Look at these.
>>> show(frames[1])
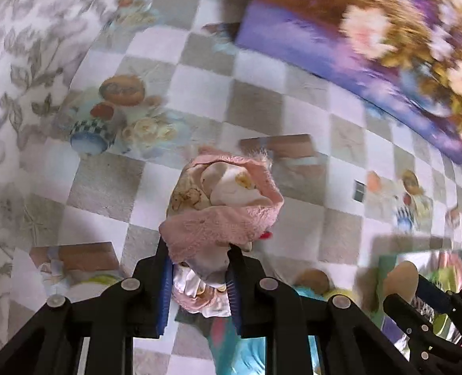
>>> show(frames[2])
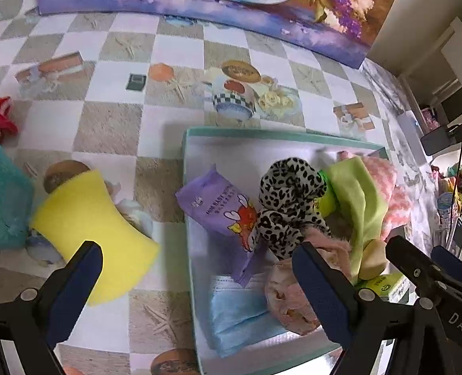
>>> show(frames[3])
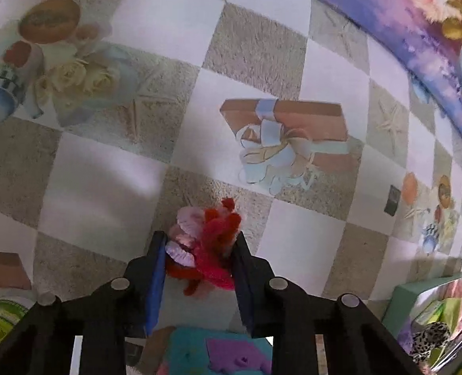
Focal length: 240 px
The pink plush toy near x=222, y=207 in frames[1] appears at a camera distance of eleven centimetres.
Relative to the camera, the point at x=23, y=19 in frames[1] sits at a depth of twenty centimetres.
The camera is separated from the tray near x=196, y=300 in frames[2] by nineteen centimetres.
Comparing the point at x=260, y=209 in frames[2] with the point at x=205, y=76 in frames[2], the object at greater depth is the point at x=205, y=76 in frames[2].
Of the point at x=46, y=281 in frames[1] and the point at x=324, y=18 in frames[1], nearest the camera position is the point at x=46, y=281 in frames[1].
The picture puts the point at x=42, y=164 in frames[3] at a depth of eleven centimetres.
